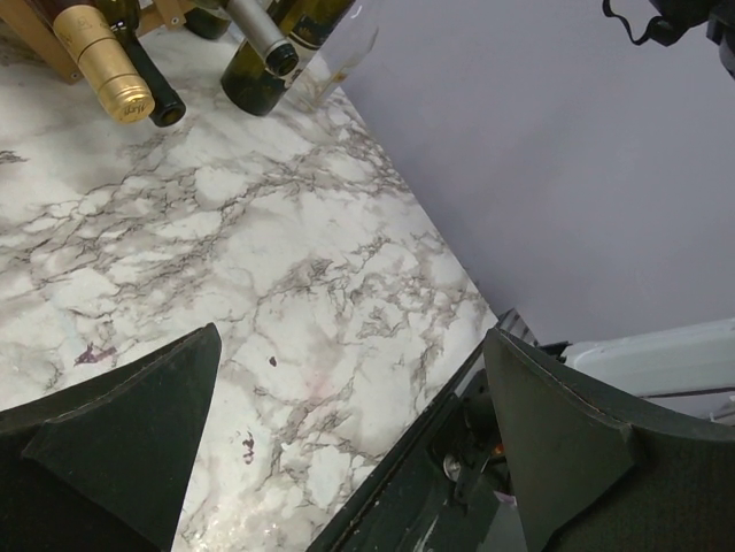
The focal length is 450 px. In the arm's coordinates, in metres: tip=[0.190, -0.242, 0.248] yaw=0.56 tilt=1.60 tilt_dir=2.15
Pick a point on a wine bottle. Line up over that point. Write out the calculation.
Wine bottle: at (175, 108)
Going straight down, the gripper lands at: (116, 500)
Error right in the image ≈ -0.080 m (measured parallel to the ground, though from here the point appears right of the landing spot)
Error up in the image ≈ 0.265 m
Image right, in the arm's axes = (cos(yaw), sin(yaw)) = (cos(0.56), sin(0.56)) = (0.847, 0.531)
Image up, in the arm's axes = (-sin(yaw), cos(yaw)) = (-0.531, 0.847)
Move = error right × image right + error up × image up = -0.080 × (0.847, 0.531) + 0.265 × (-0.531, 0.847) = (-0.208, 0.182) m
Target = tip + move = (0.190, -0.242) + (-0.208, 0.182) = (-0.018, -0.060) m
Distance to move = √((-0.208)² + 0.182²) = 0.276 m
Lined up before moving (within 0.02 m)? 0.276 ≥ 0.02, so no
